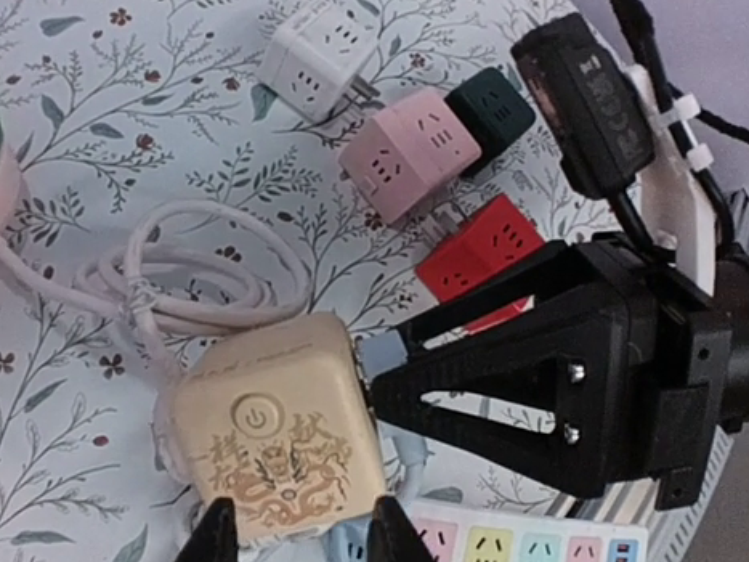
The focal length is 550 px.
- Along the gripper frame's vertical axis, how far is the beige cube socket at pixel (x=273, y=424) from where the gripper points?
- Move 2.4 centimetres down.
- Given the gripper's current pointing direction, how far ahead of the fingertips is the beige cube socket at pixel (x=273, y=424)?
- Approx. 5.2 centimetres.
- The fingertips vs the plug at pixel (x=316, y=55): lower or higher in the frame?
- In the frame, the fingertips appear lower than the plug at pixel (x=316, y=55).
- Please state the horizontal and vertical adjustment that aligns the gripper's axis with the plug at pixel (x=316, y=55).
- Move 0.8 centimetres right and 5.3 centimetres up.
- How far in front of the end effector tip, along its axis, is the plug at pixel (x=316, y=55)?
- 29.0 centimetres or so.
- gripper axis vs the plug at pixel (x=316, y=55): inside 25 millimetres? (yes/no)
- no
